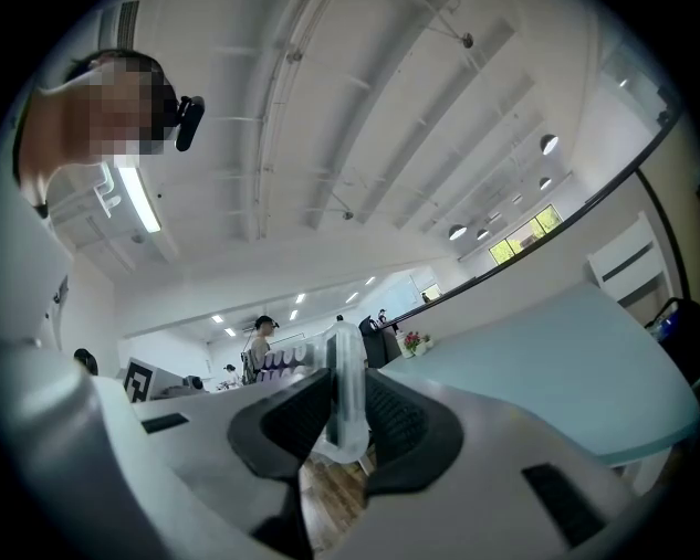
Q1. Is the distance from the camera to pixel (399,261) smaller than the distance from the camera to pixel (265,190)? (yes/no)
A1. no

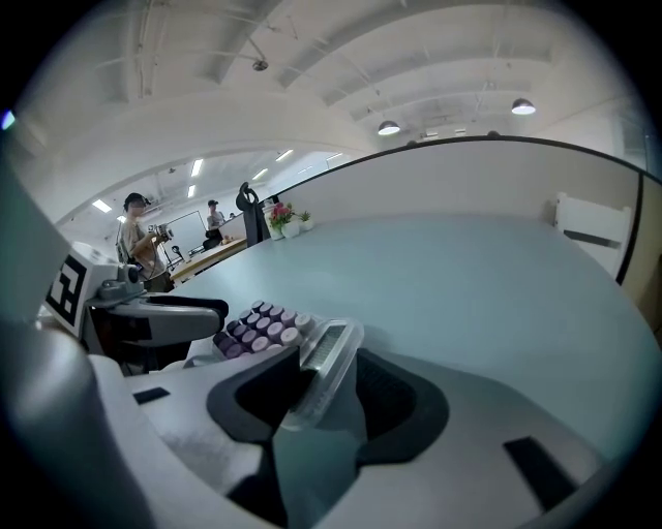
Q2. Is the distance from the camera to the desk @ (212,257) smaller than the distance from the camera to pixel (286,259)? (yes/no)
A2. no

